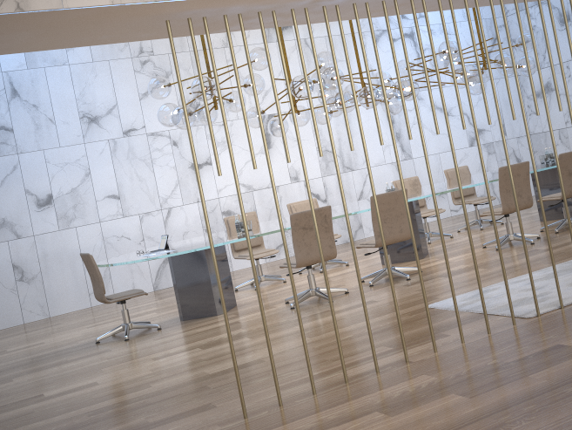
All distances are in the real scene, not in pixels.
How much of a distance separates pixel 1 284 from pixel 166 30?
7497 mm

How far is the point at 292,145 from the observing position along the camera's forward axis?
534 inches

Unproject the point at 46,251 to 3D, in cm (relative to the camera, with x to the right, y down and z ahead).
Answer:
(-361, 55, 1174)

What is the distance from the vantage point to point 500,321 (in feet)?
19.2

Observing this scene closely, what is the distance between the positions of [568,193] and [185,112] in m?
6.66

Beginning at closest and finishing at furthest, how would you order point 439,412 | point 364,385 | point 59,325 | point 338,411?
point 439,412 → point 338,411 → point 364,385 → point 59,325

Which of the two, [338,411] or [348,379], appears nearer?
[338,411]

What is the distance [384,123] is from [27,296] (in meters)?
6.97

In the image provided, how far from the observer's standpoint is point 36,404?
6248 millimetres

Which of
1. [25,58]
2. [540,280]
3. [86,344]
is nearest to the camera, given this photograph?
[540,280]

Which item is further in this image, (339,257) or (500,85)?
(500,85)

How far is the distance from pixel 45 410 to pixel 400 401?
2.94 m

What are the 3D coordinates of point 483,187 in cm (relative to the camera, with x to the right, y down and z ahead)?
(394, -54, 1531)

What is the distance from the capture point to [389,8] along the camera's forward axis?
586cm

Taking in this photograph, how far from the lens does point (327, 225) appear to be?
8276mm

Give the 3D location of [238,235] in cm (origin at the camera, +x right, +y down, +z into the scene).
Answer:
(-53, 23, 870)

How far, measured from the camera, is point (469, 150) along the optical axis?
15.2m

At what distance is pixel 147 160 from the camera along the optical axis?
490 inches

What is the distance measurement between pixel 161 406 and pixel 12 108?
7578 millimetres

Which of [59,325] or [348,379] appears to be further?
[59,325]

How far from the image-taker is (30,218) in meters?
11.7

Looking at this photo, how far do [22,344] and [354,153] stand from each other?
6919mm

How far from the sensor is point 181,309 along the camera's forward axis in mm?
8889
